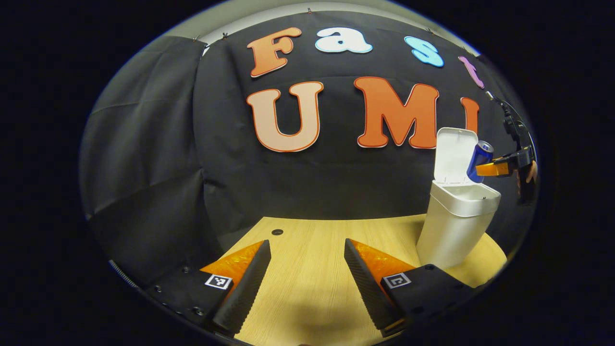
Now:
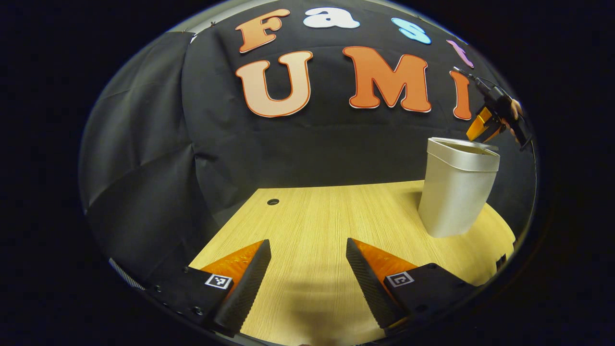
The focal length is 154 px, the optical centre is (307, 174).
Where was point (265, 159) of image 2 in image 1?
[272, 190]
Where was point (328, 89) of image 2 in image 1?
[337, 125]
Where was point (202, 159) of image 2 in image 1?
[210, 185]
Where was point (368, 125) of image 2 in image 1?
[375, 163]
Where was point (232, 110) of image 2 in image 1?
[242, 139]
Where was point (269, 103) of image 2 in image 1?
[279, 137]
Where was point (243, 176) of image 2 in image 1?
[250, 204]
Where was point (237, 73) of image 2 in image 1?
[248, 100]
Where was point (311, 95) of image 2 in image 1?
[320, 133]
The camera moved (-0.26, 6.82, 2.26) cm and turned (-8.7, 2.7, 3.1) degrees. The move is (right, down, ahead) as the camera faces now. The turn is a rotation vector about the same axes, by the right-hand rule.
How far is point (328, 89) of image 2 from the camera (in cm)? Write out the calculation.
Same point in image 1: (337, 125)
Lens distortion: too large to triangulate
Depth ~ 49.4 cm
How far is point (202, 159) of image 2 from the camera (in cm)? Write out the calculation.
Same point in image 1: (210, 185)
Lens distortion: too large to triangulate
Depth ~ 60.8 cm
